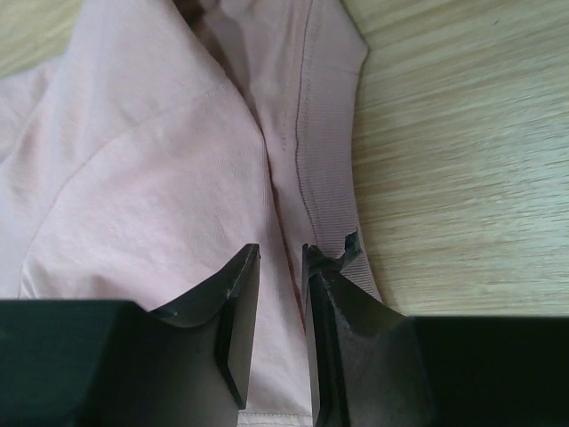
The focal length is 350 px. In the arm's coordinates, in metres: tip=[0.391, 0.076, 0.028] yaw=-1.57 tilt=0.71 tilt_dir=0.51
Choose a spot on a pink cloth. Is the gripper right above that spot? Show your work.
Pink cloth: pixel (166, 146)
Spot straight below the gripper: (287, 247)
Error right in the image ~ -0.058 m
Error up in the image ~ 0.044 m
Image right, in the arm's axes = (cos(yaw), sin(yaw)) = (cos(-1.57), sin(-1.57)) = (0.001, -1.000)
Image up, in the arm's axes = (-sin(yaw), cos(yaw)) = (1.000, 0.001)
Move = error right * image right + error up * image up = -0.058 * (0.001, -1.000) + 0.044 * (1.000, 0.001) = (0.044, 0.058) m
Target = tip + move = (0.391, 0.076) + (0.044, 0.058) = (0.435, 0.134) m
Distance to move = sqrt(0.044**2 + 0.058**2) = 0.073 m
Lined up (within 0.02 m)? 0.073 >= 0.02, so no
